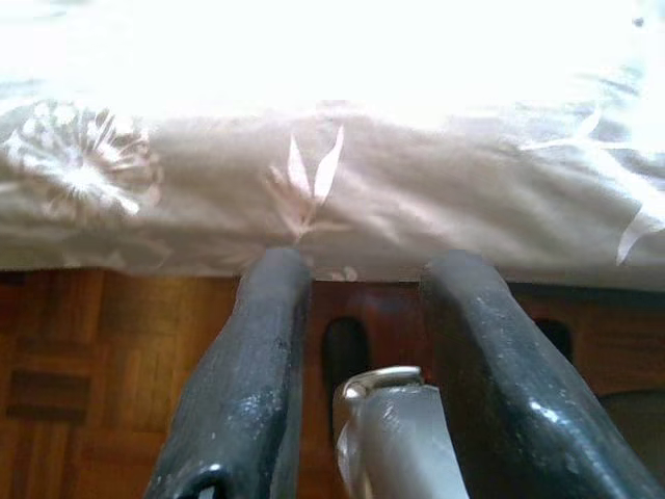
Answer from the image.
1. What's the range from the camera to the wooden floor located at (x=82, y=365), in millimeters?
673
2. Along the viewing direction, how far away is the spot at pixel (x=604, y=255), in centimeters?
24.2
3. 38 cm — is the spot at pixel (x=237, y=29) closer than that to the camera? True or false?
True.
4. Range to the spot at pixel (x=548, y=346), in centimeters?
6.4
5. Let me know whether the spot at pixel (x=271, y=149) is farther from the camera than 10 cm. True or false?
True.
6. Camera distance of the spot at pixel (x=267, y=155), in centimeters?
23.5
